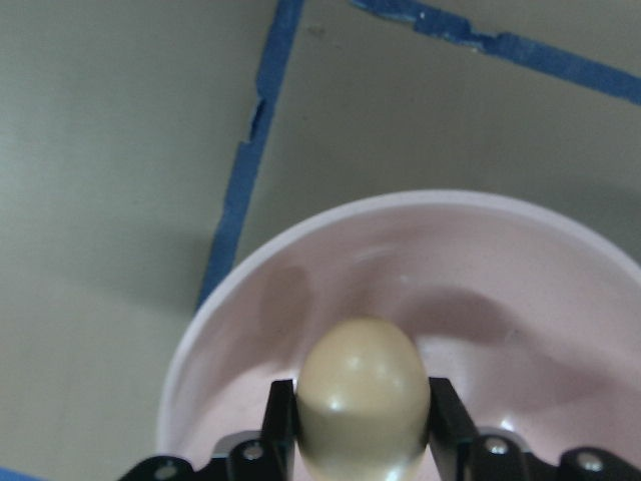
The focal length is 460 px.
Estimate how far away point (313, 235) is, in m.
0.122
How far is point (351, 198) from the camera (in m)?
0.182
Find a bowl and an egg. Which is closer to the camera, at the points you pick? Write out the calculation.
Bowl: pixel (517, 305), depth ≈ 16.7 cm
Egg: pixel (362, 386), depth ≈ 13.7 cm
Comparison: 13.7 < 16.7
Answer: egg
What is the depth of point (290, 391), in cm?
14.8
